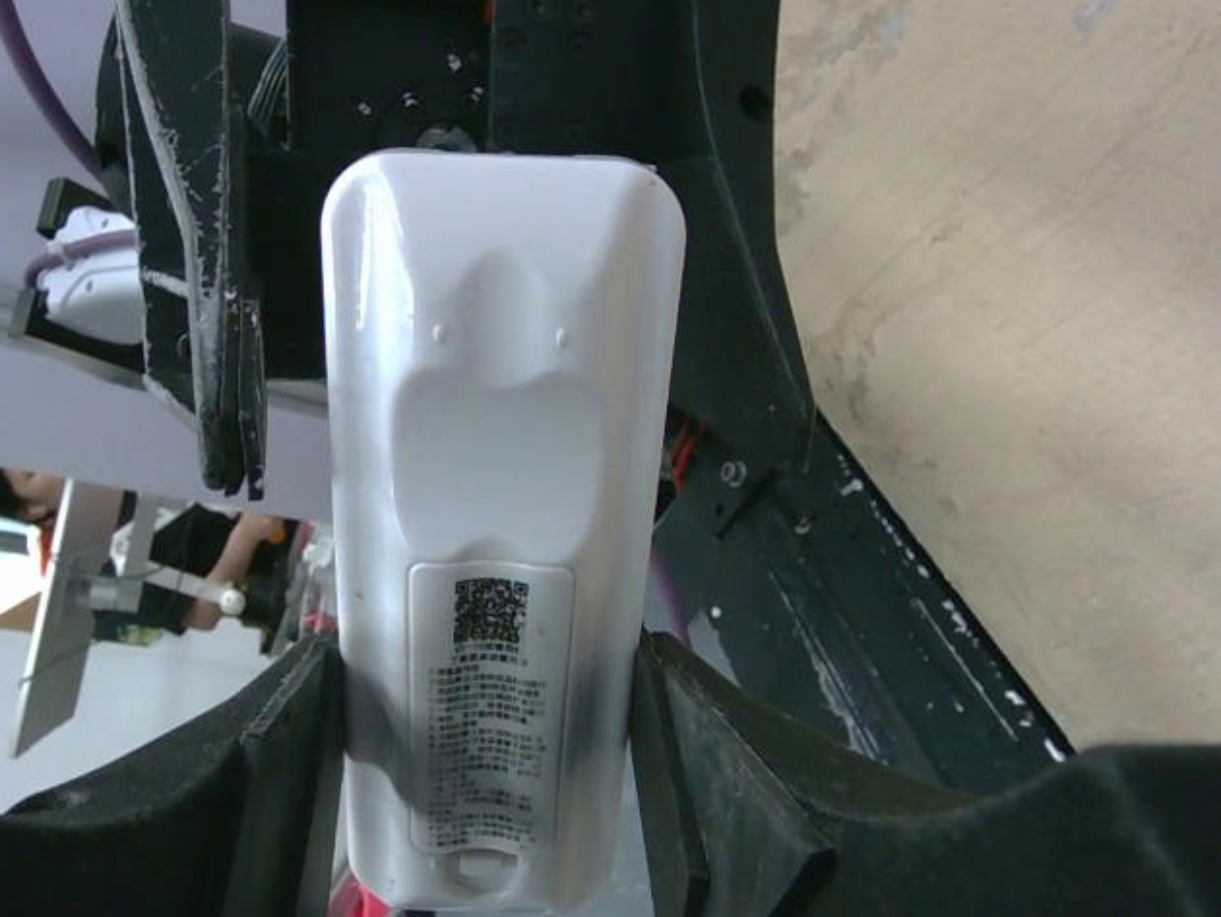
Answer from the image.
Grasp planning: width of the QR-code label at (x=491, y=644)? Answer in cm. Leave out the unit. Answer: 2.2
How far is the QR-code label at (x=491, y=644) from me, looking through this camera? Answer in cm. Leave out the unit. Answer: 12.4
